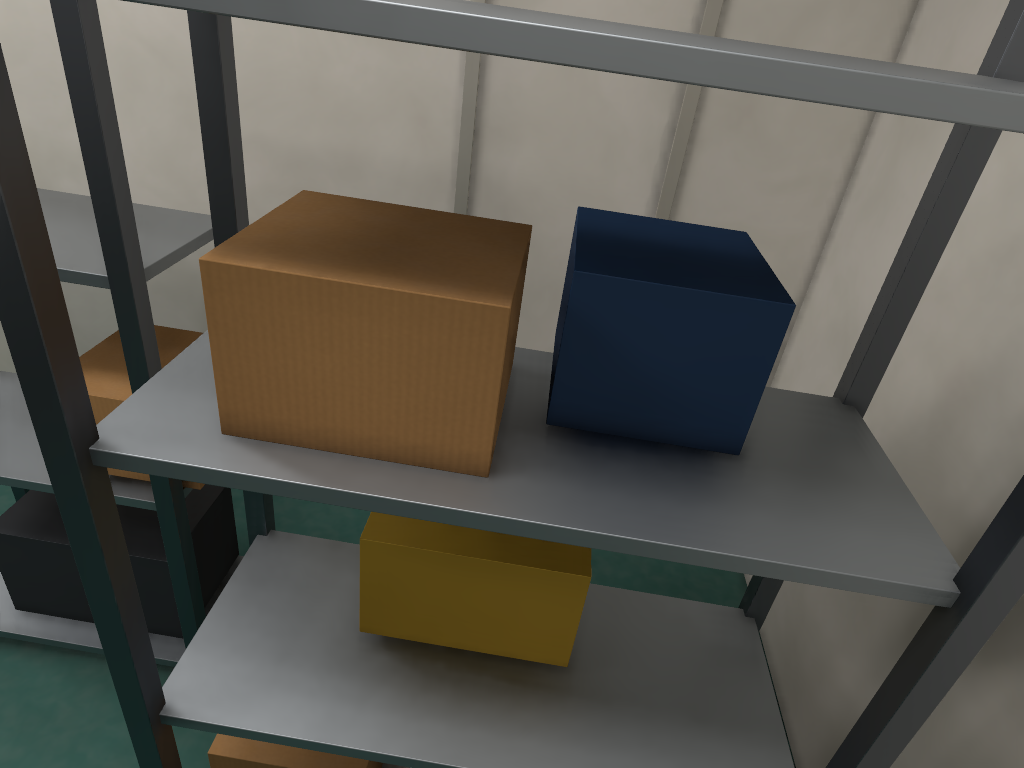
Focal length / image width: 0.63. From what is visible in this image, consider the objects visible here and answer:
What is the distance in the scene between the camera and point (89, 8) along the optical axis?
2.898 ft

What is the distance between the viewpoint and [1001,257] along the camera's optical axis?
1.183 metres

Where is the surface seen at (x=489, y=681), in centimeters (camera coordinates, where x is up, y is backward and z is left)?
(-49.8, -109.0, 3.8)

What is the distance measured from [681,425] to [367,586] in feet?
1.863

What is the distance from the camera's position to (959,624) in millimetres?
691

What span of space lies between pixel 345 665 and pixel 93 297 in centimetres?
188.9

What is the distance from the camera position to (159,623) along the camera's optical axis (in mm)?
1643

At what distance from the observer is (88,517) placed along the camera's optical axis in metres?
0.747

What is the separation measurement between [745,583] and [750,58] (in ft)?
6.529

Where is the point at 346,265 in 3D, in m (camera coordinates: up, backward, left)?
(0.125, -0.686, 0.174)

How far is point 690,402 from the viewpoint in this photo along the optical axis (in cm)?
83.0

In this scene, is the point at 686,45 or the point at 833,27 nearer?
the point at 686,45

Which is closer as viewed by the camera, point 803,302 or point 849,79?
point 849,79

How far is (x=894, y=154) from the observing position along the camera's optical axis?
64.06 inches

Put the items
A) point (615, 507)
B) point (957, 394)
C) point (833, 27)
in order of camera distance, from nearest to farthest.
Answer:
point (615, 507) → point (957, 394) → point (833, 27)

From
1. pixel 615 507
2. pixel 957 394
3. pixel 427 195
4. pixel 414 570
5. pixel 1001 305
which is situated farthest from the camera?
pixel 427 195

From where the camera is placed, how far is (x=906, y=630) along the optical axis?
1282 millimetres

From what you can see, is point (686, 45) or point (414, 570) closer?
point (686, 45)

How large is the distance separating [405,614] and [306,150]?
58.21 inches

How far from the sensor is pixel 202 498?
170.9cm

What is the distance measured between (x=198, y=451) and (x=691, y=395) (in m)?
0.592

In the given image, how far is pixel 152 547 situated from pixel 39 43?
1.515 m

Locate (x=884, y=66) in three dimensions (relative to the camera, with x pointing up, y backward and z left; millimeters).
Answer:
(298, -611, -349)
